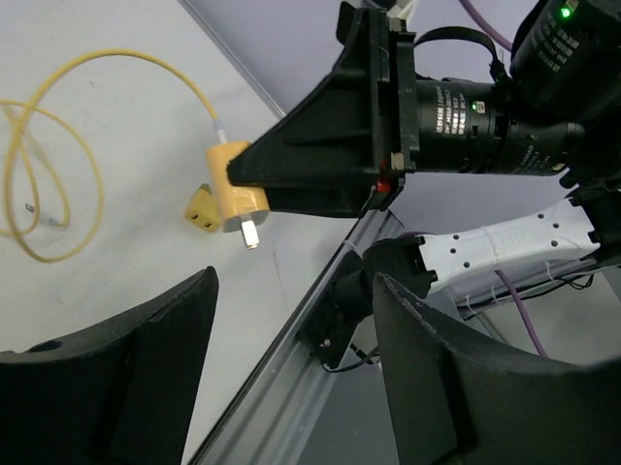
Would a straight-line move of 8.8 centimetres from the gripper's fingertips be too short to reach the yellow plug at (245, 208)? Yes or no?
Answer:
No.
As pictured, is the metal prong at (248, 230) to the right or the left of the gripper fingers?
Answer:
Left.
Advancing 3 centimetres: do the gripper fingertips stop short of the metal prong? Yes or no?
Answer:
Yes.
